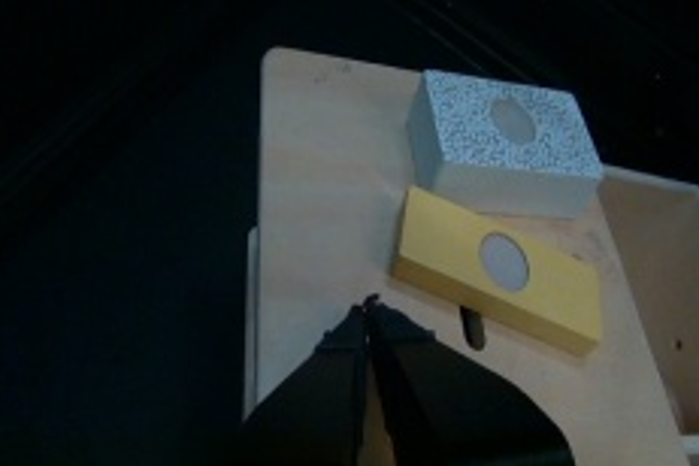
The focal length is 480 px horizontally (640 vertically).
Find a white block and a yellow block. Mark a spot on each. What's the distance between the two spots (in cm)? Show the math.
White block: pixel (485, 146), depth ≈ 16.5 cm
Yellow block: pixel (461, 255), depth ≈ 15.6 cm
Offset in the image plane ≈ 3.0 cm
Depth offset = 16.5 − 15.6 = 0.9 cm
Total distance = √(offset in the image plane² + depth offset²) = √(3.0² + 0.9²) = 3.1 cm
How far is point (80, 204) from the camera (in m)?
0.247
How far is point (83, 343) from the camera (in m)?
0.221
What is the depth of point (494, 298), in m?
0.153
